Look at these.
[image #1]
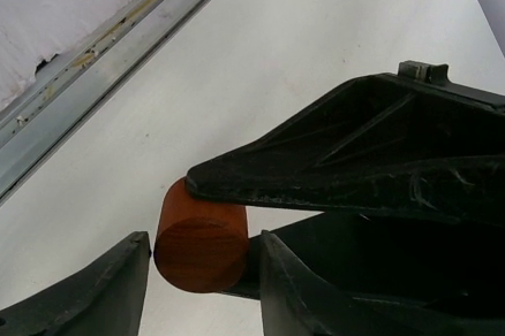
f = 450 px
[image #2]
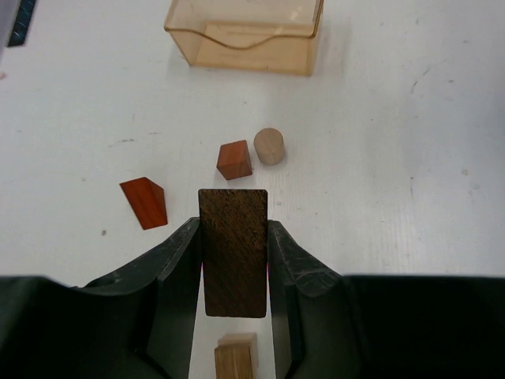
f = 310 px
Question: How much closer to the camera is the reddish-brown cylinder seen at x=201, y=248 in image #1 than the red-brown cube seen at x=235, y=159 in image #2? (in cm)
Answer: 16.6 cm

